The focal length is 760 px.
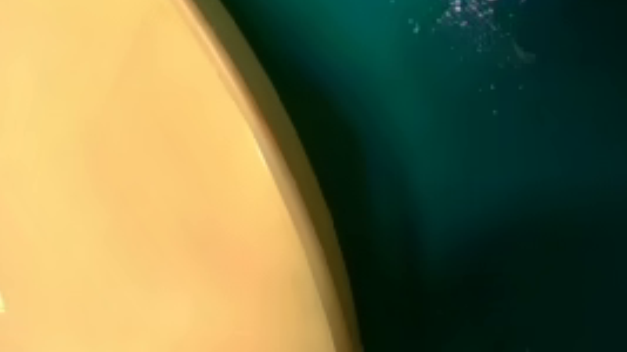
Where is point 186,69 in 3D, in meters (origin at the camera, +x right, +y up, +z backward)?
(-0.016, 0.014, -0.097)

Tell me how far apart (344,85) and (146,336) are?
0.047 m

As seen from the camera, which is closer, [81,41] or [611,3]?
[611,3]

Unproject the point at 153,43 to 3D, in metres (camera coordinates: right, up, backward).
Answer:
(-0.020, 0.017, -0.098)

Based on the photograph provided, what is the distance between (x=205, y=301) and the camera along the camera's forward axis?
0.105 meters

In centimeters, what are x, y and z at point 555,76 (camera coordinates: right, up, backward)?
(2.7, 1.1, -8.3)

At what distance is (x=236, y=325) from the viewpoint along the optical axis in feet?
0.342

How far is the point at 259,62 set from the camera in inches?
3.74

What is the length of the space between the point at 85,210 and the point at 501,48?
0.062m

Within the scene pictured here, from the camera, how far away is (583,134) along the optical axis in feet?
0.275

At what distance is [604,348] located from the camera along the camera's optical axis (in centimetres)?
9.0

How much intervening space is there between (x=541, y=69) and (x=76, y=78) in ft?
0.199

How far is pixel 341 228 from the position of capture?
0.096 m

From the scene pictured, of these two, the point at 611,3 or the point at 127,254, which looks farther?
the point at 127,254

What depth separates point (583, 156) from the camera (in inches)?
3.33

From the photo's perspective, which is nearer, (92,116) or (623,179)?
(623,179)

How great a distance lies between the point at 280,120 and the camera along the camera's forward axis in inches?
3.72

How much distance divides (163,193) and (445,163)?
0.125 ft

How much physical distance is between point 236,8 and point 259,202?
25mm

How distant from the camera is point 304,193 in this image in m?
0.094
